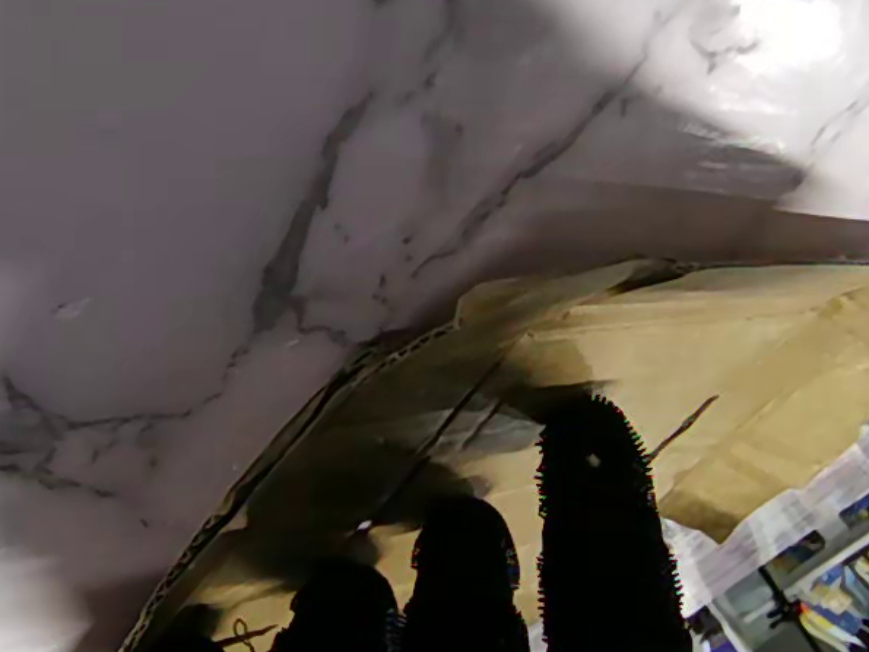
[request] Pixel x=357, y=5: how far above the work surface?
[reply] approximately 0 mm
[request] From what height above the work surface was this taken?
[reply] approximately 56 mm
